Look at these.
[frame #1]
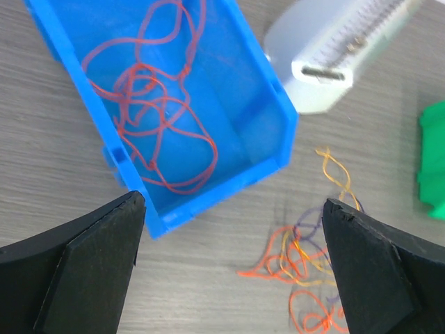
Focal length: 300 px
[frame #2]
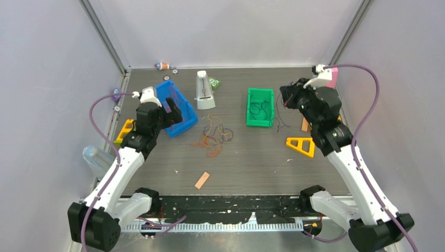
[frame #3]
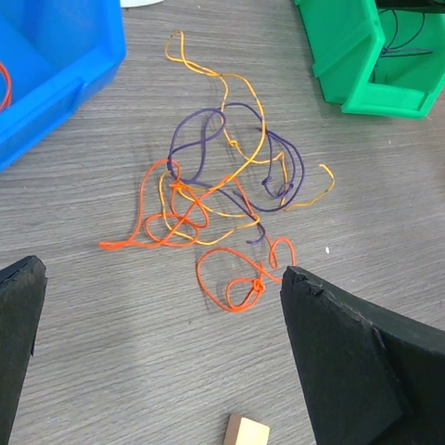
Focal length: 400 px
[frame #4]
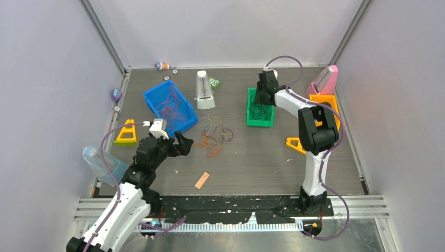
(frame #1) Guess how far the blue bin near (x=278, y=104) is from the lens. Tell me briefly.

10.2 in.

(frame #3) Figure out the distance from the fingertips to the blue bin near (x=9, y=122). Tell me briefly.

Around 5.0 in, I'd say.

